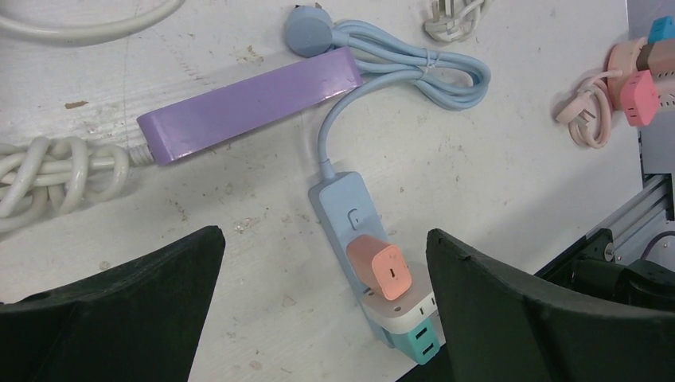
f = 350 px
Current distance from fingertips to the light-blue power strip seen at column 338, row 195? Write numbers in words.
fourteen centimetres
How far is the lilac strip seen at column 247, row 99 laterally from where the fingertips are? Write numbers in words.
left: five centimetres
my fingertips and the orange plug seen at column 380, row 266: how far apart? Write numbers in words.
twelve centimetres
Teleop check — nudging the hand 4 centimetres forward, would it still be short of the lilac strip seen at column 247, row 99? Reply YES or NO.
YES
